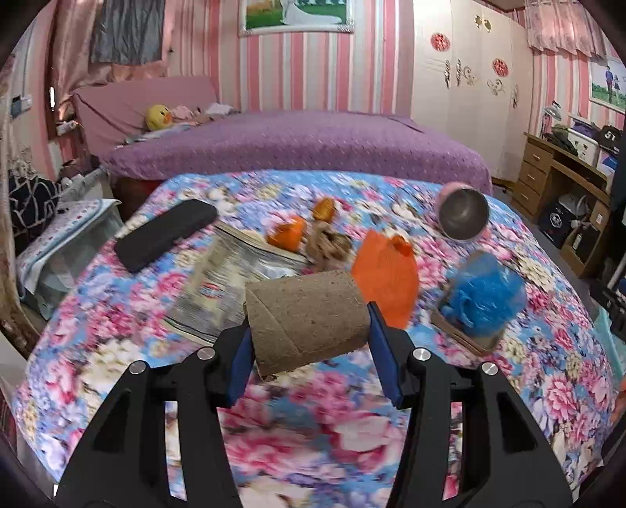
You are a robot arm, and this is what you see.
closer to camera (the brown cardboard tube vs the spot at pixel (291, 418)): brown cardboard tube
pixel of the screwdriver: not in frame
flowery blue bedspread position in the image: (297, 426)
